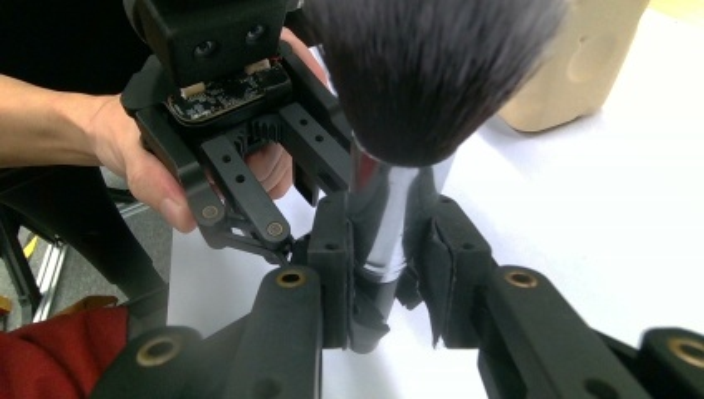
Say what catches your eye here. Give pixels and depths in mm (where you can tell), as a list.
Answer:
- bristles [432, 68]
- ferrule [386, 225]: 81 mm

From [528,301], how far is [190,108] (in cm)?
12.7

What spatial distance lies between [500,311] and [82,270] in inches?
60.32

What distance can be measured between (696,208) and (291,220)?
26.8 centimetres

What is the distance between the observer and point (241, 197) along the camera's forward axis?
124 millimetres

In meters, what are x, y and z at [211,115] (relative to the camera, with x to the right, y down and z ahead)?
(-0.052, -0.031, 0.135)

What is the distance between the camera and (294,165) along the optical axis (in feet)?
0.592

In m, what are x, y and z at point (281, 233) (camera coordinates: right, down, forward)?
(-0.023, 0.012, 0.122)

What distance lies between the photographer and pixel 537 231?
0.234 metres

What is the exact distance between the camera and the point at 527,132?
0.290 metres

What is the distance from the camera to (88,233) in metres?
0.425

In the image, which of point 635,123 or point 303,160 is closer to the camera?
point 303,160

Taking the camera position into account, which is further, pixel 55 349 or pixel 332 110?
pixel 55 349

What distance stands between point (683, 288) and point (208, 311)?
0.936ft

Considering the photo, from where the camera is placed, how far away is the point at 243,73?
0.496ft

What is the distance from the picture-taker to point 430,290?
0.086 meters

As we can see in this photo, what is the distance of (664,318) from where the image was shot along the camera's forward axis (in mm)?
188

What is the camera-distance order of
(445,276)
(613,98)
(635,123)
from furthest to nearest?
(613,98)
(635,123)
(445,276)
